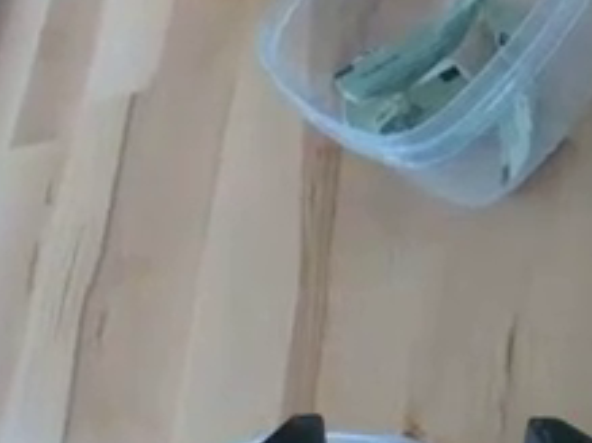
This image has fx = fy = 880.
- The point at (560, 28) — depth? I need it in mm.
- approximately 215mm
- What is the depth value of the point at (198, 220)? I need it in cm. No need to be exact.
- approximately 33cm
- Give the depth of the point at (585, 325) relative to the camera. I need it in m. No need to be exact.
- approximately 0.23m
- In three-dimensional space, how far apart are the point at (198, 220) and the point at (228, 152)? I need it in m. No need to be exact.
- approximately 0.03m
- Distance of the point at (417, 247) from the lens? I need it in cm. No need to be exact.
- approximately 27cm
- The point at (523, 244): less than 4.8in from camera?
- no
